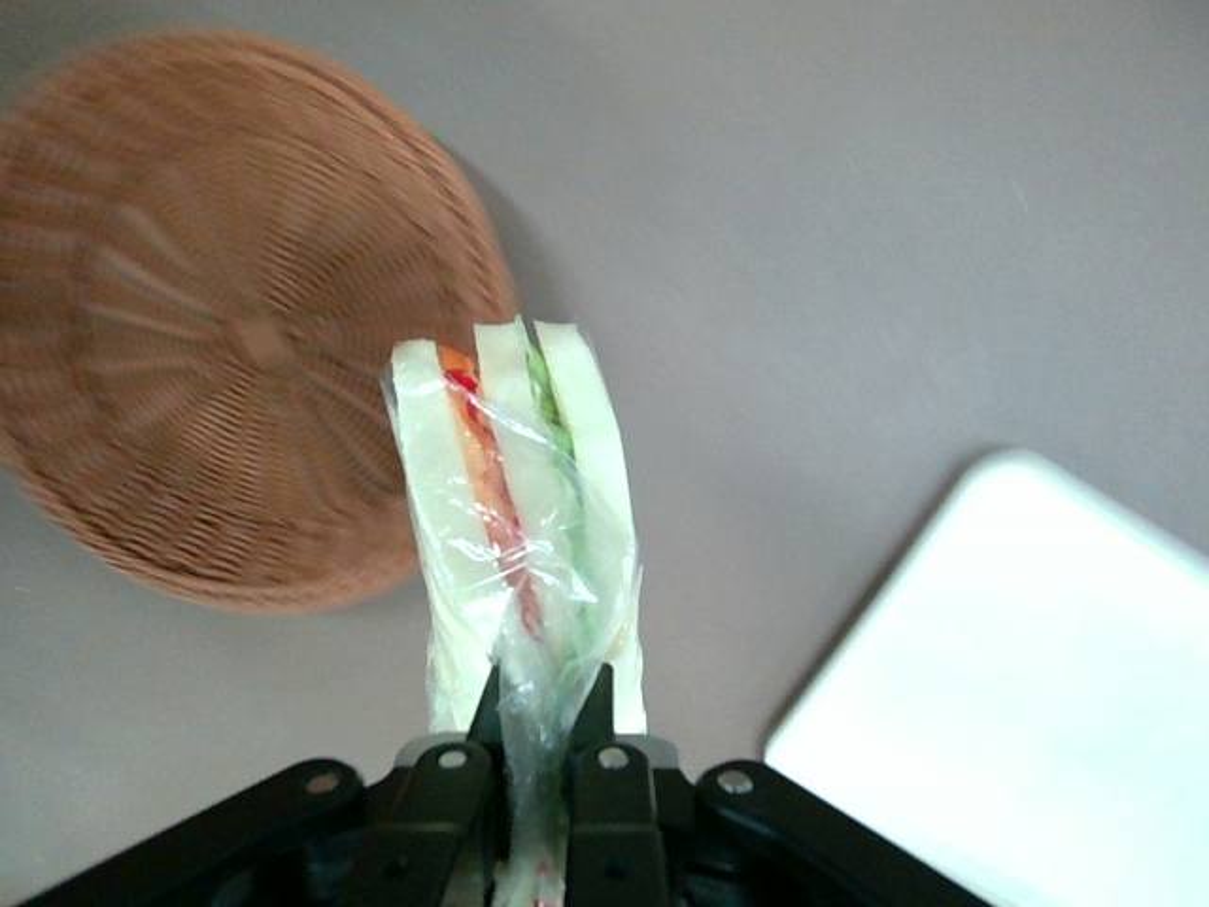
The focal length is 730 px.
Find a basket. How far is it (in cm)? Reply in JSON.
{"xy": [206, 320], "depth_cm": 41.1}
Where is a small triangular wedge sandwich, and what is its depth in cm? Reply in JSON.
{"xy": [514, 550], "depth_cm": 15.2}
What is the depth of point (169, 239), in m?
0.401
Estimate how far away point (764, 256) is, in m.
0.404
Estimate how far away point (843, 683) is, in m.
0.464
